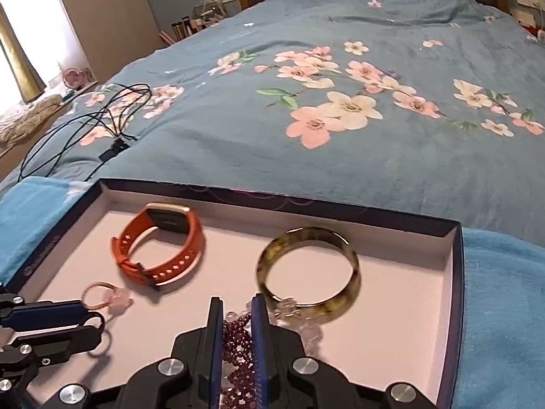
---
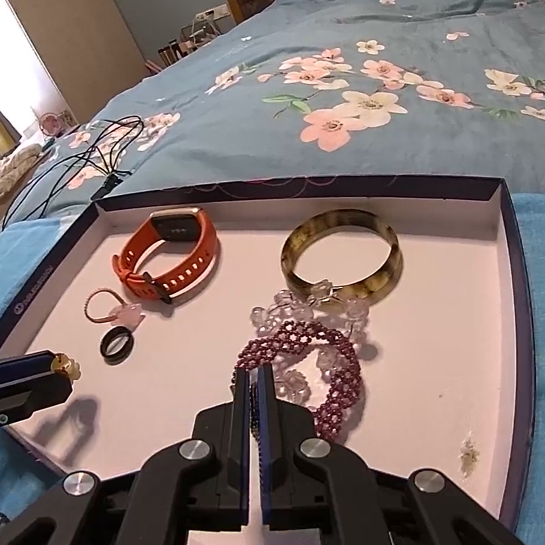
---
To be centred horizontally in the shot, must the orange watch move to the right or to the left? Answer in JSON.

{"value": "right"}

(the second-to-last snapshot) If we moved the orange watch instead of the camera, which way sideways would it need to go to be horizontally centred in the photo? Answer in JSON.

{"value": "right"}

